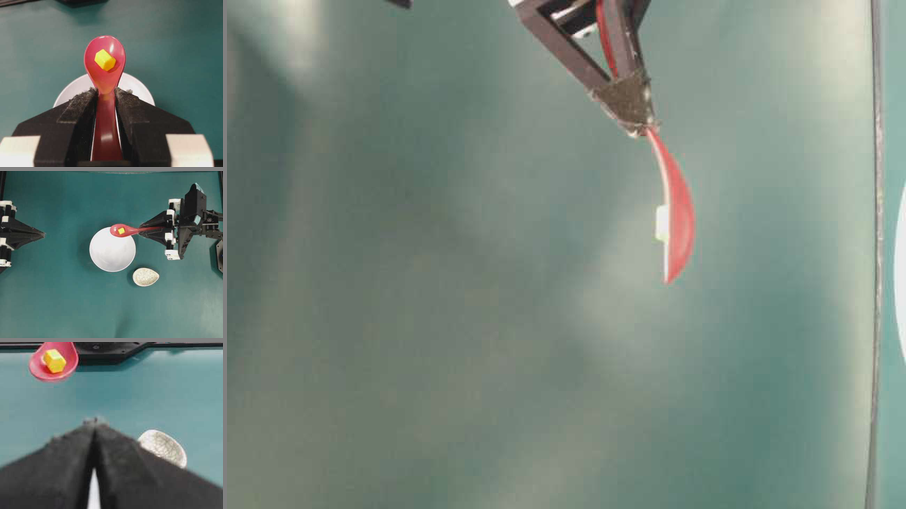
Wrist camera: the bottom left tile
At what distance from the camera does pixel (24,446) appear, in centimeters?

58.3

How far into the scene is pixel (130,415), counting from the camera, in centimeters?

64.0

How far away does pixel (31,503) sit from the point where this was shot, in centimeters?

6.3

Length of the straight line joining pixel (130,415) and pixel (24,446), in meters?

0.158

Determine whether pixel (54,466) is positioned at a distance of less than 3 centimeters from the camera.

no

